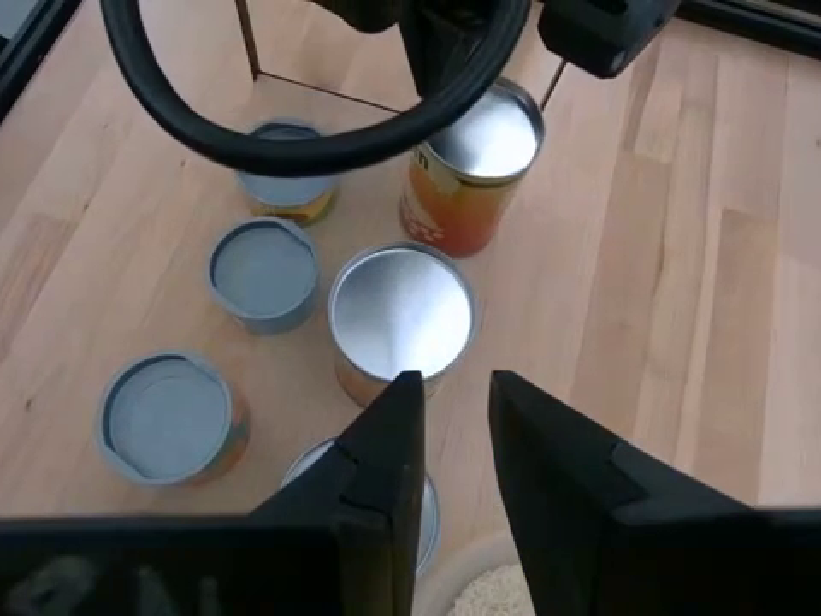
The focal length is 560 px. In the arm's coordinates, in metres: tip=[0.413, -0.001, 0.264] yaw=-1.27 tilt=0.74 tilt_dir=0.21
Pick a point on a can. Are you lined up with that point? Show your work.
Can: pixel (401, 305)
Where the gripper would land if it went straight down: (398, 487)
Offset right in the image ≈ -0.007 m
Offset up in the image ≈ 0.070 m
Image right, in the arm's axes = (cos(yaw), sin(yaw)) = (cos(-1.27), sin(-1.27)) = (0.296, -0.955)
Image up, in the arm's axes = (-sin(yaw), cos(yaw)) = (0.955, 0.296)
Move = offset right × image right + offset up × image up = -0.007 × (0.296, -0.955) + 0.070 × (0.955, 0.296) = (0.065, 0.027) m
New position = tip + move = (0.413, -0.001) + (0.065, 0.027) = (0.478, 0.026) m
Length of the move = √(0.065² + 0.027²) = 0.070 m
Lined up (within 0.02 m)? 0.070 ≥ 0.02, so no
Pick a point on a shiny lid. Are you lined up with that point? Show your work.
Shiny lid: pixel (488, 146)
Where the gripper would land if it went straight down: (398, 487)
Offset right in the image ≈ 0.037 m
Offset up in the image ≈ 0.159 m
Image right, in the arm's axes = (cos(yaw), sin(yaw)) = (cos(-1.27), sin(-1.27)) = (0.296, -0.955)
Image up, in the arm's axes = (-sin(yaw), cos(yaw)) = (0.955, 0.296)
Move = offset right × image right + offset up × image up = 0.037 × (0.296, -0.955) + 0.159 × (0.955, 0.296) = (0.163, 0.012) m
New position = tip + move = (0.413, -0.001) + (0.163, 0.012) = (0.576, 0.011) m
Length of the move = √(0.163² + 0.012²) = 0.163 m
Lined up (within 0.02 m)? 0.163 ≥ 0.02, so no
